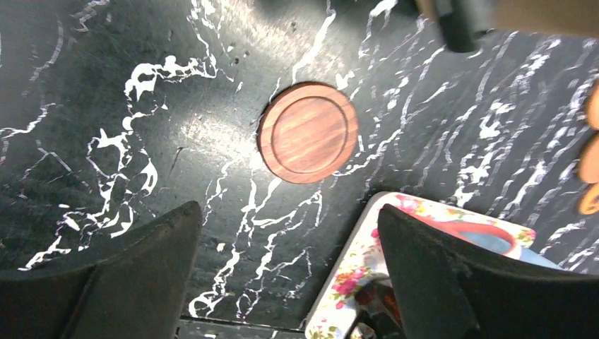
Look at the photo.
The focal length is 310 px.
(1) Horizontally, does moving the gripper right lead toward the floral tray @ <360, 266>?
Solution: yes
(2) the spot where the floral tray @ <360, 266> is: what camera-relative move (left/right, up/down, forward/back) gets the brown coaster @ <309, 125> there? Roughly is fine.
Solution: 65 mm right, 150 mm down, 100 mm forward
